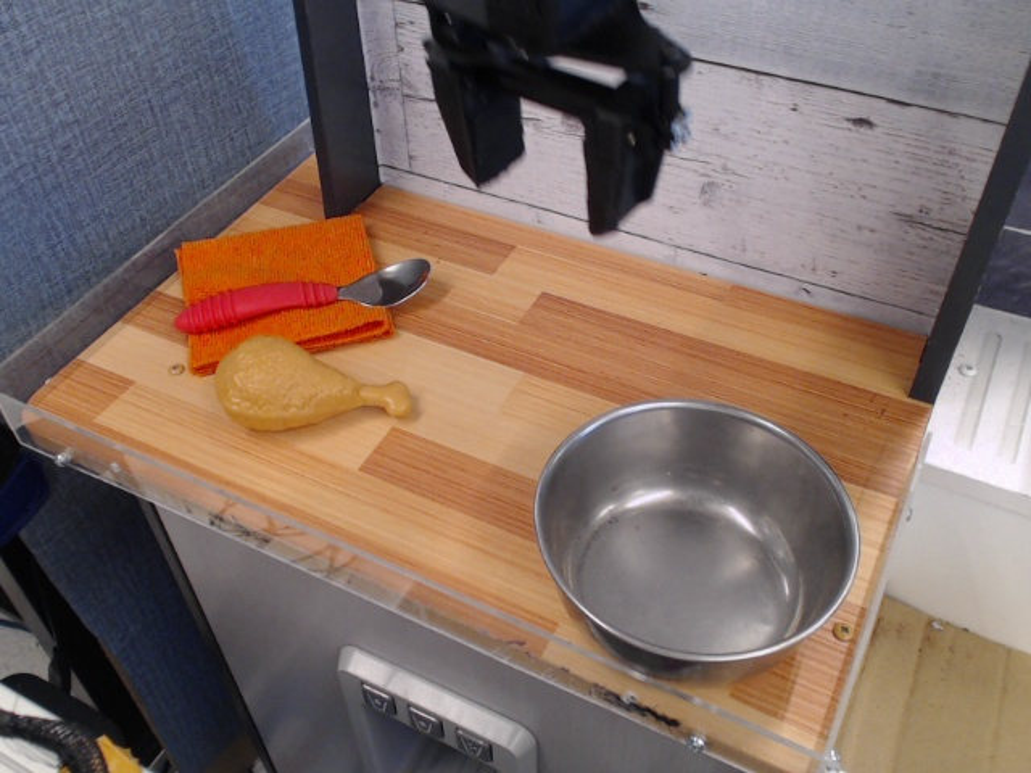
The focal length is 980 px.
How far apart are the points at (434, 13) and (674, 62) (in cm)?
9.3
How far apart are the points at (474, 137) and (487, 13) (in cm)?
5.2
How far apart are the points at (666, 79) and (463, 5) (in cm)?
7.5
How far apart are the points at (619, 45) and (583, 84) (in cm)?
2.4
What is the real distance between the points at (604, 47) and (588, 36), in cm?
0.8
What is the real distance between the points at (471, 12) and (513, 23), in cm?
2.3
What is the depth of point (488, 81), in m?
0.328
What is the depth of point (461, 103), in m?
0.329
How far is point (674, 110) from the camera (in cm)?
29.2
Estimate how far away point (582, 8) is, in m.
0.292
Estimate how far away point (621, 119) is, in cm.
28.8
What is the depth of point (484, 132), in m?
0.345
